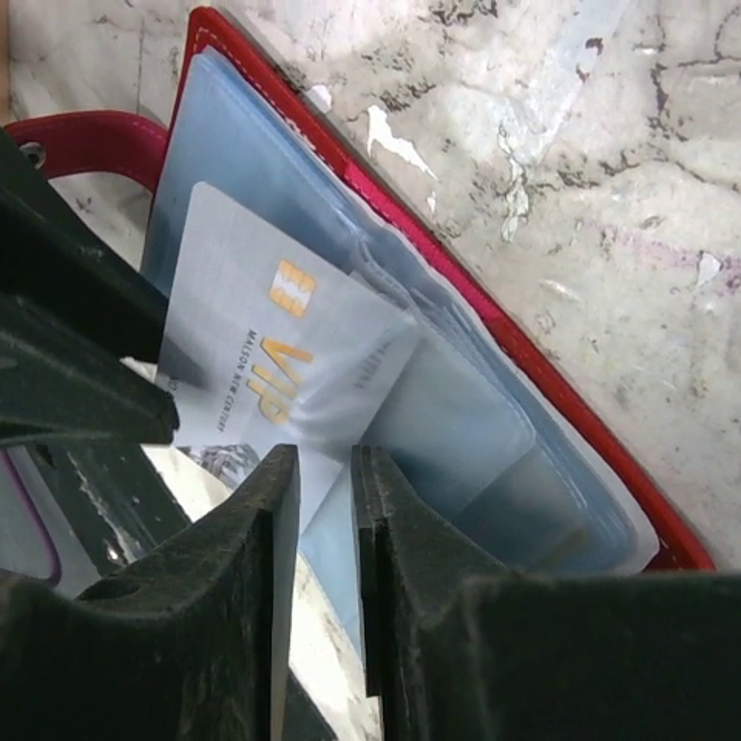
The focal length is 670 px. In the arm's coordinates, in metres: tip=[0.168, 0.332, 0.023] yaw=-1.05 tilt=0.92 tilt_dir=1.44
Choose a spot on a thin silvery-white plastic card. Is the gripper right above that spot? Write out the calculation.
Thin silvery-white plastic card: at (289, 343)
Where the gripper would land: (340, 452)
Error right in the image ~ -0.008 m
Error up in the image ~ 0.026 m
Image right, in the arm's axes = (cos(yaw), sin(yaw)) = (cos(-1.05), sin(-1.05)) = (0.498, -0.867)
Image up, in the arm's axes = (-sin(yaw), cos(yaw)) = (0.867, 0.498)
Move = error right * image right + error up * image up = -0.008 * (0.498, -0.867) + 0.026 * (0.867, 0.498) = (0.019, 0.020) m
Target = tip + move = (0.168, 0.332) + (0.019, 0.020) = (0.187, 0.352) m
Length of the move = sqrt(0.019**2 + 0.020**2) = 0.028 m
Lined up (within 0.02 m)? 0.028 >= 0.02, so no
